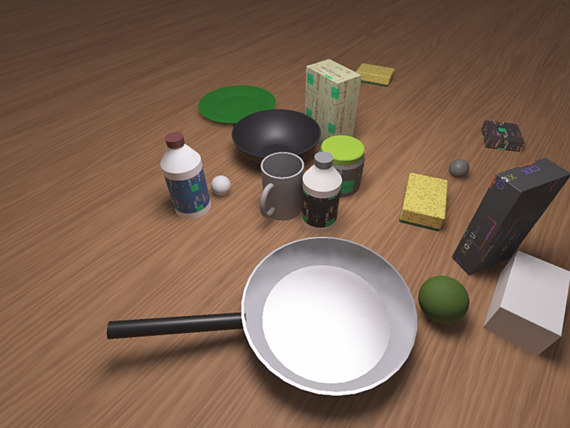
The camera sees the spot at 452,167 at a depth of 71.8 cm.
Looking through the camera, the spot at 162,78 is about 109.7 cm away.
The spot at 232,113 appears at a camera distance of 93.0 cm.
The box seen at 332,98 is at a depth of 71.6 cm.
